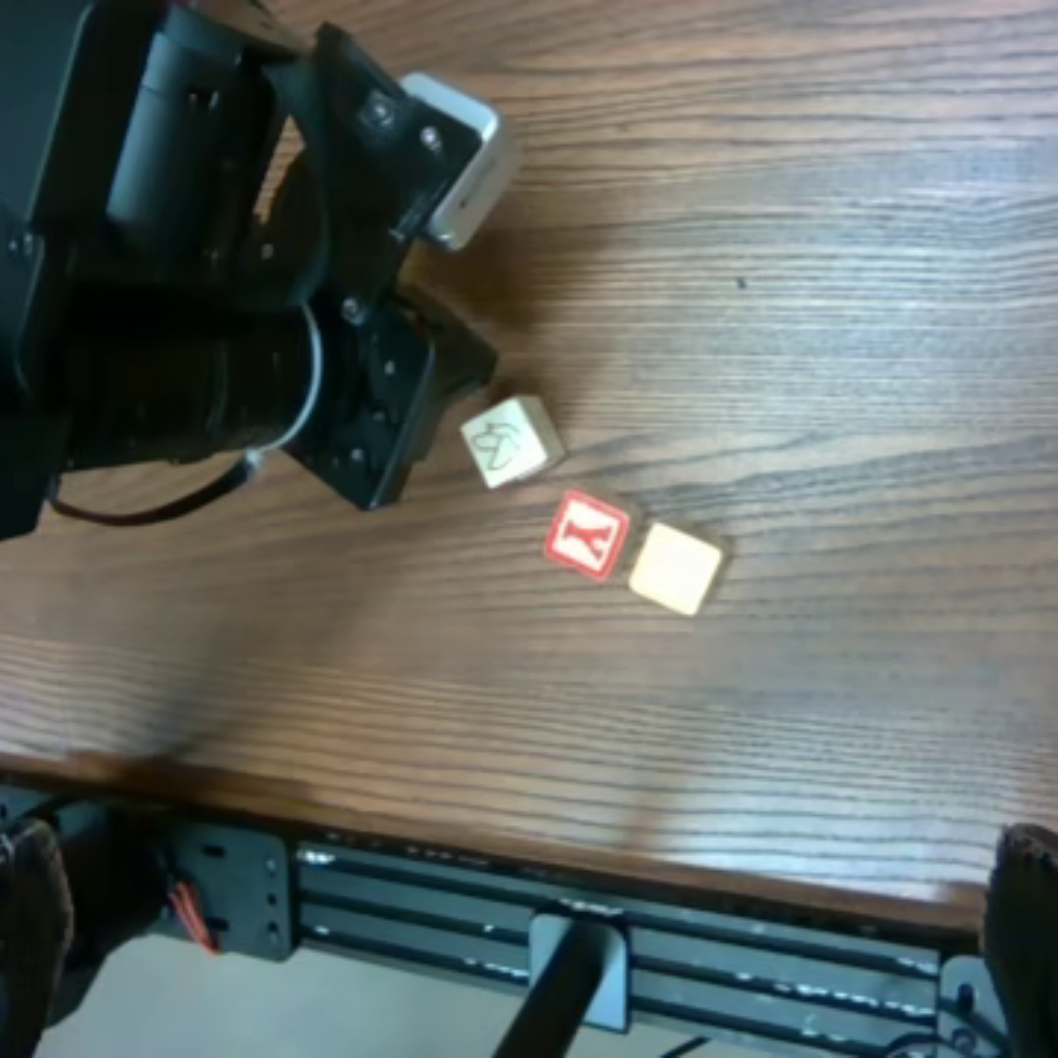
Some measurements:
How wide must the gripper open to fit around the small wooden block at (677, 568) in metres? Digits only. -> 0.03
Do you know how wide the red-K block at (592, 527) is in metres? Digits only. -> 0.03
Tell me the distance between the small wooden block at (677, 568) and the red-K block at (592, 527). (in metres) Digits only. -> 0.04
